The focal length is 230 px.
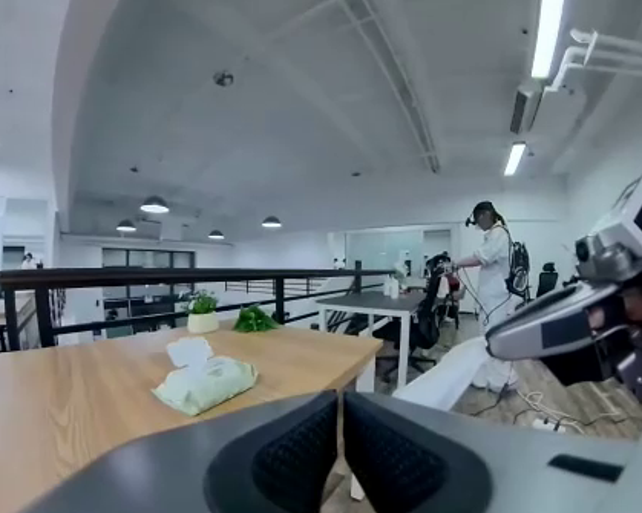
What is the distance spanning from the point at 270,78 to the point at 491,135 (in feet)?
12.17

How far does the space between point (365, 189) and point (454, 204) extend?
2164mm

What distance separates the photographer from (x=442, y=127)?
3481 millimetres

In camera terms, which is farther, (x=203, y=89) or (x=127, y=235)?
(x=127, y=235)

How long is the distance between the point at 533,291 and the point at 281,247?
20.404 feet

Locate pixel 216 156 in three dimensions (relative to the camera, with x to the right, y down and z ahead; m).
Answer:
(-2.080, -2.004, 4.336)

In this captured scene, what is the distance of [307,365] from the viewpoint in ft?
1.91

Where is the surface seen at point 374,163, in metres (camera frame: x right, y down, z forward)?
(1.171, -2.106, 4.962)

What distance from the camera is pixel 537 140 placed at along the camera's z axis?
9.020 feet

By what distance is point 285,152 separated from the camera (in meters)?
4.49

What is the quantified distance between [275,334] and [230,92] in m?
3.46

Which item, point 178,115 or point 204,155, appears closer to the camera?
point 178,115

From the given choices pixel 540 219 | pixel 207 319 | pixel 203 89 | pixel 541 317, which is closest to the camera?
pixel 541 317

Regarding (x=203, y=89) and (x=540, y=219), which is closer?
(x=203, y=89)

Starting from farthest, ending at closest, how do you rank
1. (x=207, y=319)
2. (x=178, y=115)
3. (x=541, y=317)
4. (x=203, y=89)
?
(x=178, y=115) > (x=203, y=89) > (x=207, y=319) > (x=541, y=317)

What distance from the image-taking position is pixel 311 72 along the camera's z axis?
2.64m

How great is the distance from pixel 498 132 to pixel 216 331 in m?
4.86

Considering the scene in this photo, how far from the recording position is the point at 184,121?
324.4cm

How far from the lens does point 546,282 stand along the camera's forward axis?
3.38 metres

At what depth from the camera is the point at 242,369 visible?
16.87 inches

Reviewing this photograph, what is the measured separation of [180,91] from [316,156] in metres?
2.78

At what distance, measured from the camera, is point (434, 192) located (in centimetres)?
502.3

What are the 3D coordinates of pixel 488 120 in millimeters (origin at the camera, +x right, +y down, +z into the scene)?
(2631, -2272, 2968)
